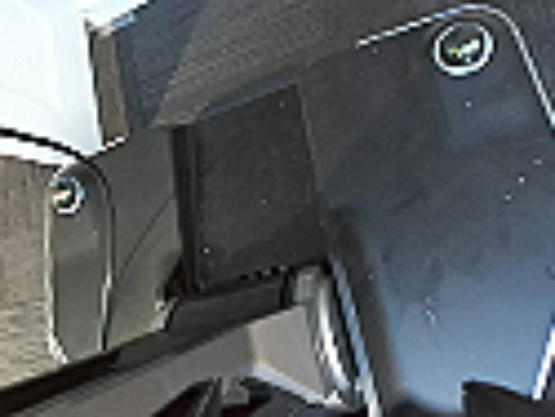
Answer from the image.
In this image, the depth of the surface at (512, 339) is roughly 35.0cm.
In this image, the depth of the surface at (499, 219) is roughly 37.4cm.
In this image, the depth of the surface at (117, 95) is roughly 89.4cm.
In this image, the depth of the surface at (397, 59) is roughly 45.1cm.
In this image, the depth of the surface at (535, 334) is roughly 34.4cm.
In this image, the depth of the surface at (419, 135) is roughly 42.2cm.
